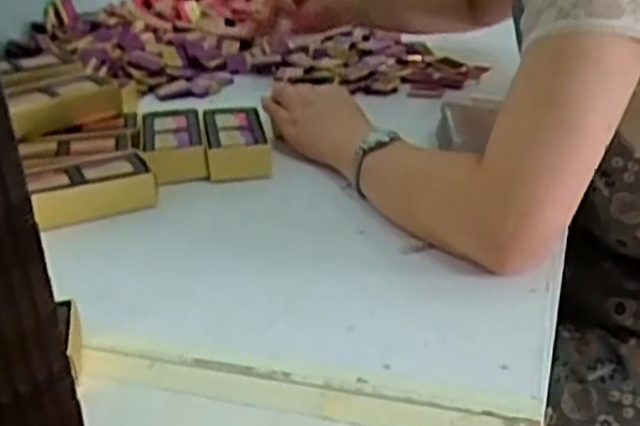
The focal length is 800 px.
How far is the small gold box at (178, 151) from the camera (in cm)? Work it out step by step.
Edge pixels: (173, 109), (173, 183)
Actual span ≈ 6.9 cm
Apparent span = 183 - 109 = 74 px
Distance from the camera = focal length × actual span / apparent span = 800 × 6.9 / 74 = 74.6 cm
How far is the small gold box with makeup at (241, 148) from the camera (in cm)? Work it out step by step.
Edge pixels: (237, 107), (237, 180)
Actual span ≈ 6.9 cm
Apparent span = 180 - 107 = 73 px
Distance from the camera = focal length × actual span / apparent span = 800 × 6.9 / 73 = 75.6 cm
